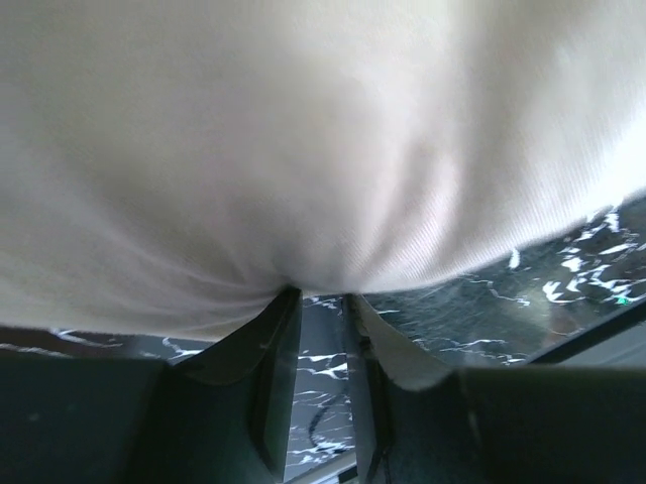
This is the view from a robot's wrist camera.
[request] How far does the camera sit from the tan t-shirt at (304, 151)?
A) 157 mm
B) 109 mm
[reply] B
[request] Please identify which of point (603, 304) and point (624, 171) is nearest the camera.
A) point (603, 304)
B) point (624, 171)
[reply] B
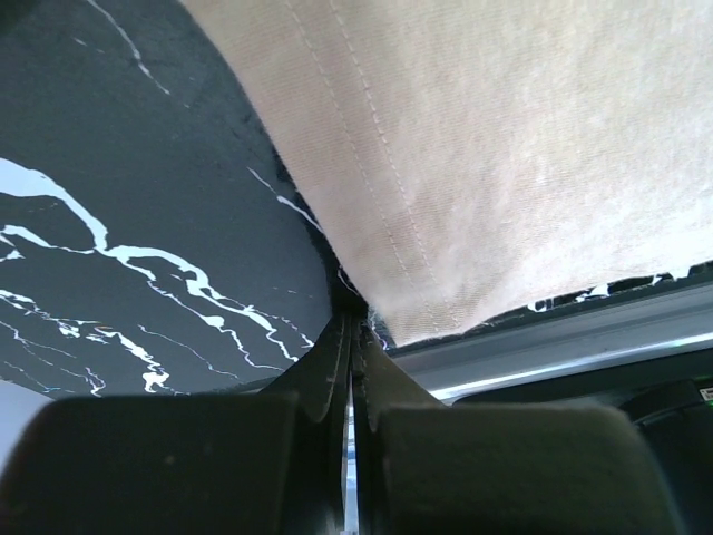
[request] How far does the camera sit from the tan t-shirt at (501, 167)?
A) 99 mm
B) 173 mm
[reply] A
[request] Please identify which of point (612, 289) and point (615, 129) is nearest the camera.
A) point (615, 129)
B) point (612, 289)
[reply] A
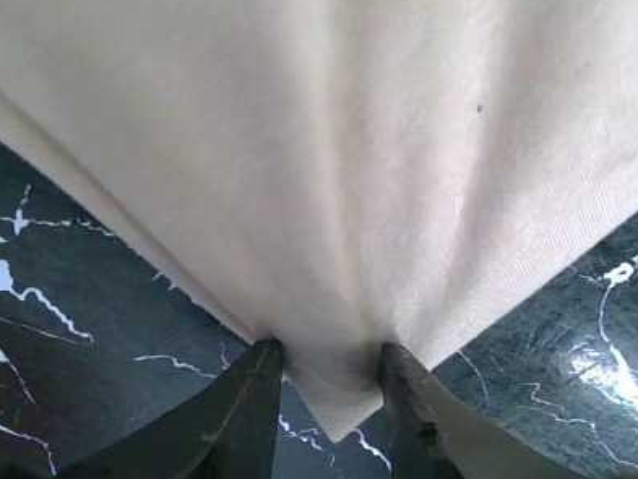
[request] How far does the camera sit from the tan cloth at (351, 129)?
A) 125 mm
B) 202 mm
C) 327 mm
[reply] A
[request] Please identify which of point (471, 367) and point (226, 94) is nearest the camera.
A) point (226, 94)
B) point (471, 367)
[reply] A
